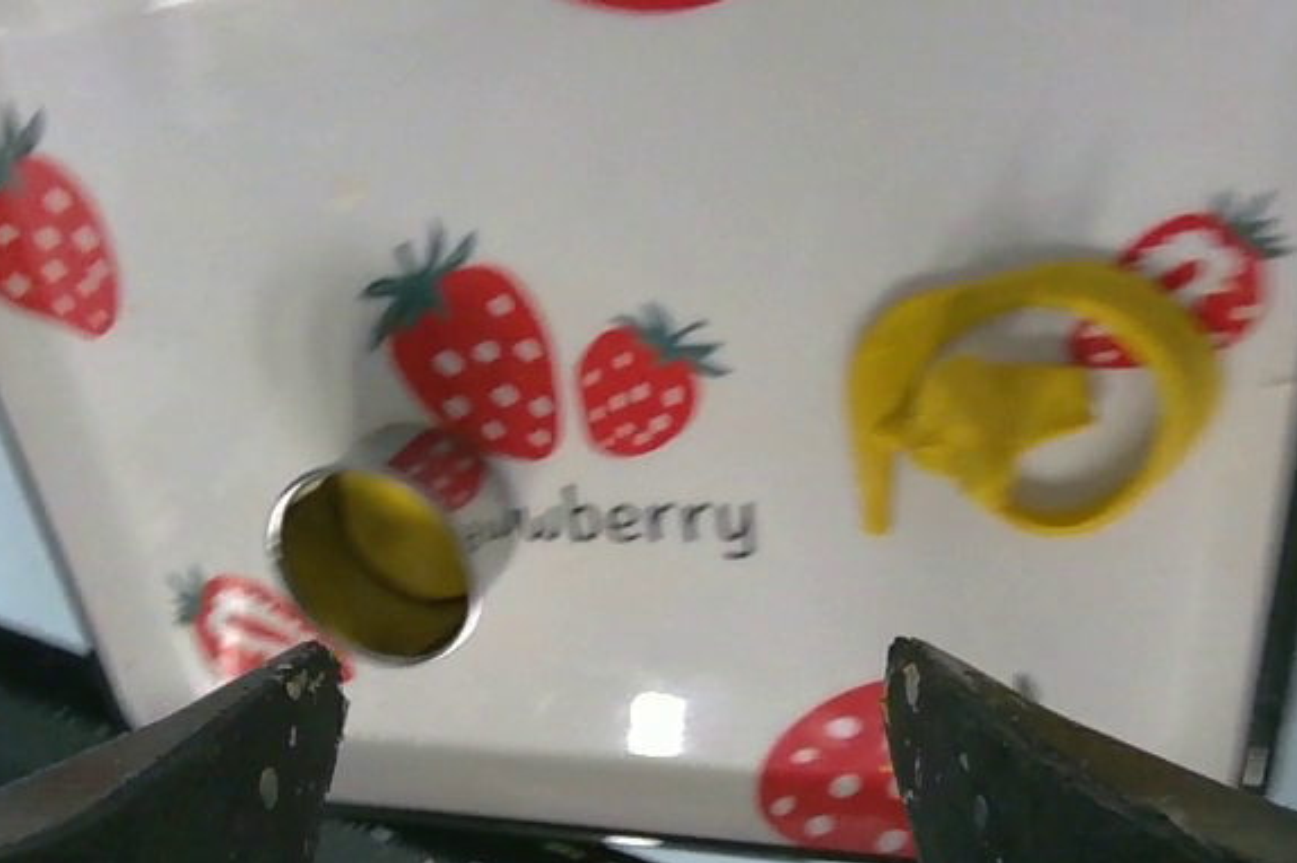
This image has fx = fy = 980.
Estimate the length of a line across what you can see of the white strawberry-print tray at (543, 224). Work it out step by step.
Real size ~ 34.7 cm
Edge pixels: (12, 429), (1293, 429)
Apparent size = 1293 - 12 = 1281 px
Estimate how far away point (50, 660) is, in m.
0.380
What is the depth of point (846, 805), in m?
0.285
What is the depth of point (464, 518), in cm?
26.5
